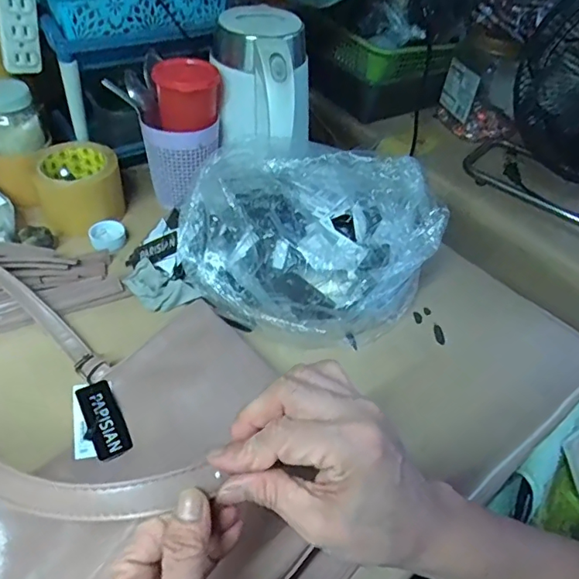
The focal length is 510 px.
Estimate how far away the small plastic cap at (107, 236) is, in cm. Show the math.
Edges: (88, 236), (127, 236)
Actual size ≈ 4.8 cm
Size in pixels = 127 − 88 = 39 px
Depth = focal length × actual size ÷ size in pixels = 510 × 4.8 ÷ 39 = 62.8 cm
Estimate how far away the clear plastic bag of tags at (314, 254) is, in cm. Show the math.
Edges: (178, 223), (448, 223)
Actual size ≈ 29.2 cm
Size in pixels = 448 − 178 = 270 px
Depth = focal length × actual size ÷ size in pixels = 510 × 29.2 ÷ 270 = 55.2 cm
